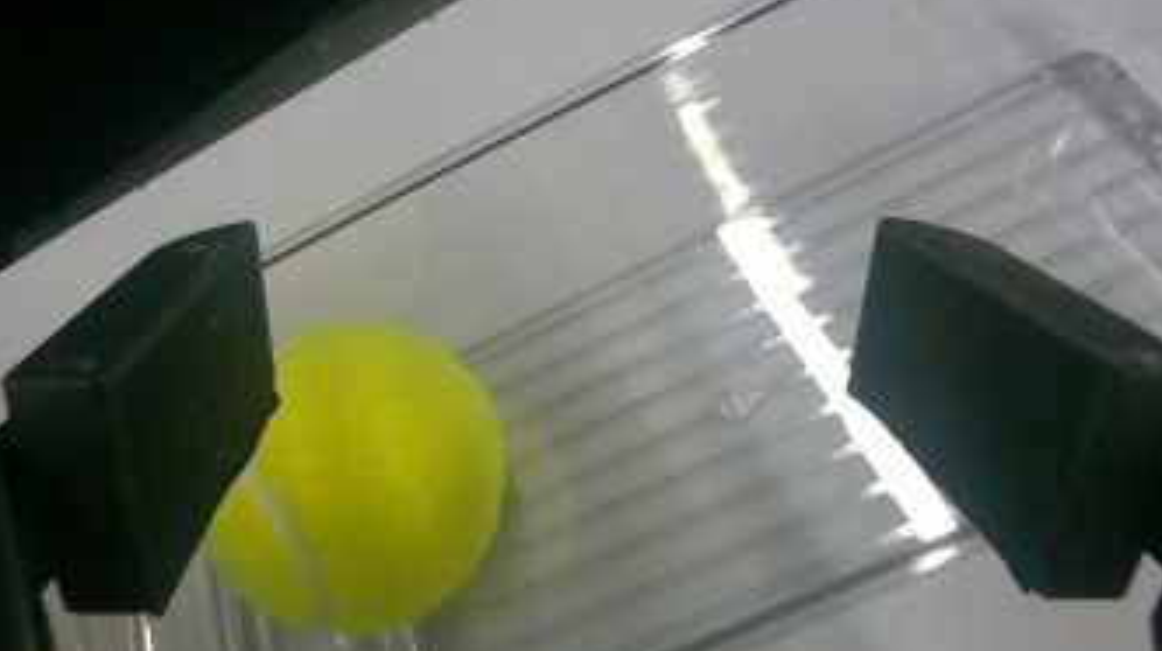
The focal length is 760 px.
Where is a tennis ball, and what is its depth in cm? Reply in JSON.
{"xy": [355, 523], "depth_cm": 14.1}
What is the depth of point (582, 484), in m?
0.191
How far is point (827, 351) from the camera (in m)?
0.186
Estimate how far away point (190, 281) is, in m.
0.080
